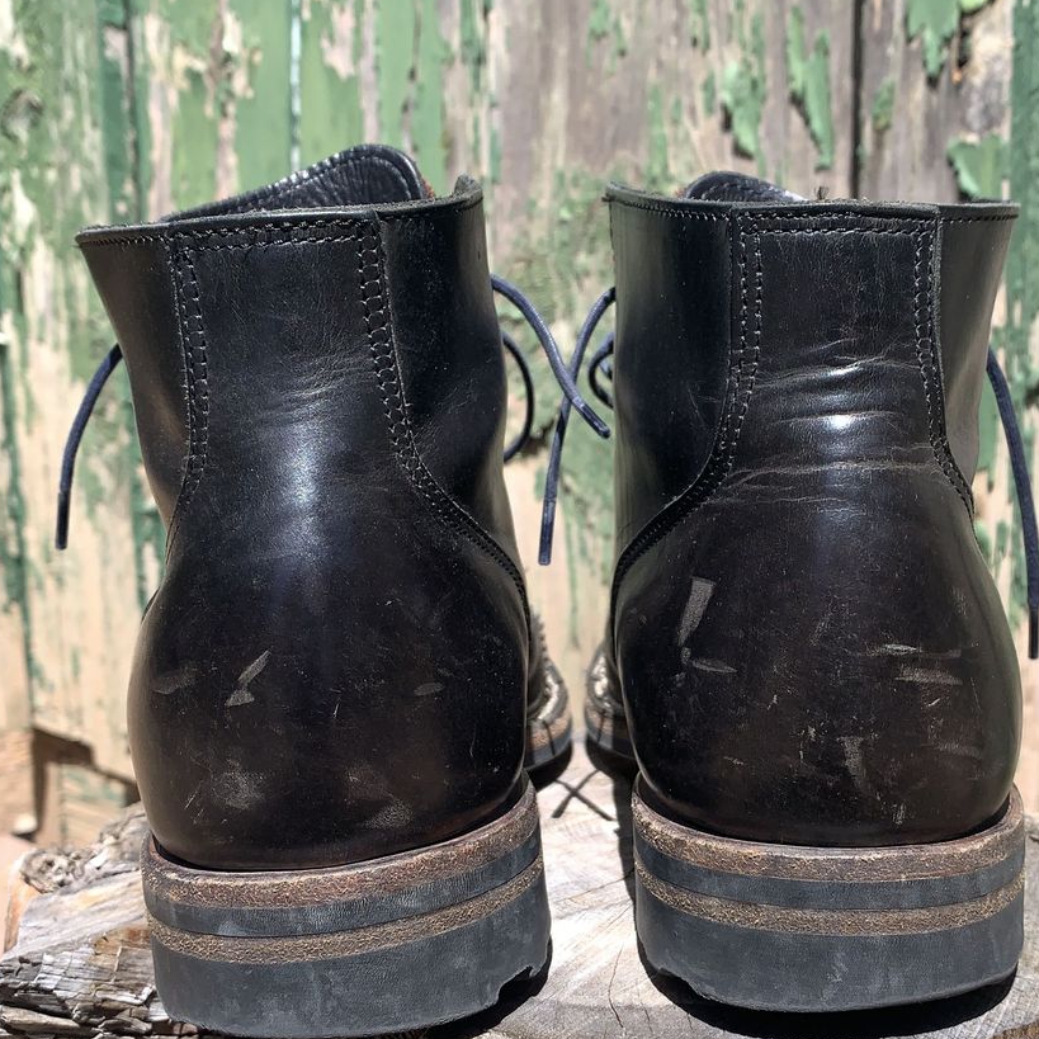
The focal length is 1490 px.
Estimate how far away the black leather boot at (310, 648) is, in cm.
26.6
